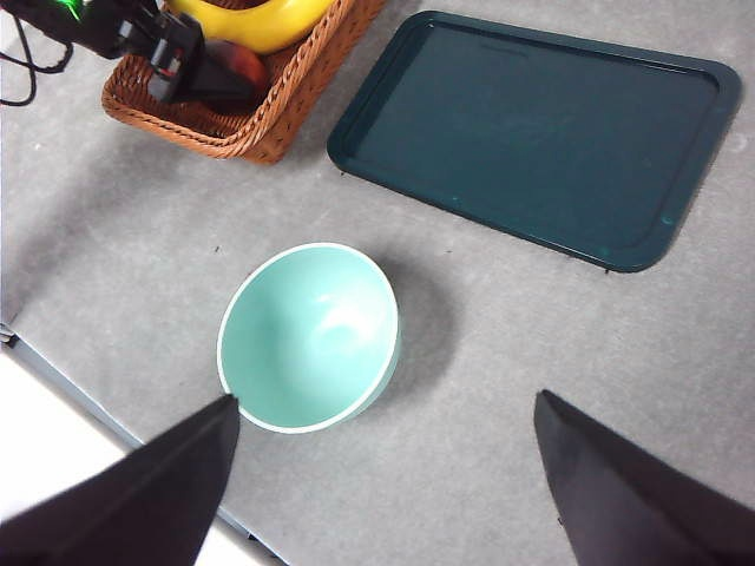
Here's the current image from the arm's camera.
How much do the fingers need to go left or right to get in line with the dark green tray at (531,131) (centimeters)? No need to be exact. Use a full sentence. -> Seen from the wrist camera, the dark green tray at (531,131) is offset from the fingertips by 10 centimeters right.
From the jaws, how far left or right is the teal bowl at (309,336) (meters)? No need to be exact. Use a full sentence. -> To be in line with the teal bowl at (309,336), the fingertips should slide 0.05 meters left.
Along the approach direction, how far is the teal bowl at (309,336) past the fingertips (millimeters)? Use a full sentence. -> Counting only the direction the gripper points, the teal bowl at (309,336) is ahead of the jaw tips by 229 millimeters.
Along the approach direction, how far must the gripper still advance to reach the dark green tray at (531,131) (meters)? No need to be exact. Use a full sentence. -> The fingertips would draw even with the dark green tray at (531,131) after a forward move of 0.30 meters.
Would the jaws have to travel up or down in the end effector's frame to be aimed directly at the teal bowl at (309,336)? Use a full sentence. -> In gripper coordinates, the vertical direction toward the teal bowl at (309,336) is down.
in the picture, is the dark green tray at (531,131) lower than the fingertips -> No.
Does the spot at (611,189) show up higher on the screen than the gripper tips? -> Yes.
